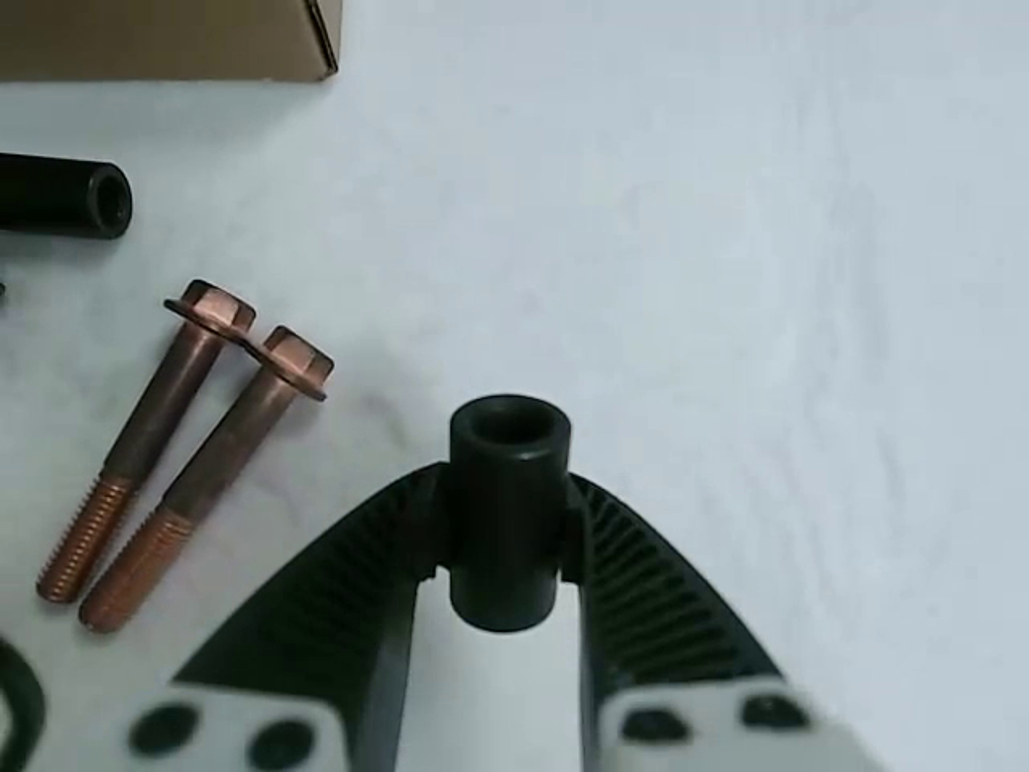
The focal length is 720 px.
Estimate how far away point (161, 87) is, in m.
0.183
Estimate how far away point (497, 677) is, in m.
0.157
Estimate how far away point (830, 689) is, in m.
0.158
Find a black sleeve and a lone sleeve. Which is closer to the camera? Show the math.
Black sleeve: at (510, 460), depth ≈ 11.5 cm
Lone sleeve: at (63, 198), depth ≈ 16.1 cm
Comparison: 11.5 < 16.1
Closer: black sleeve
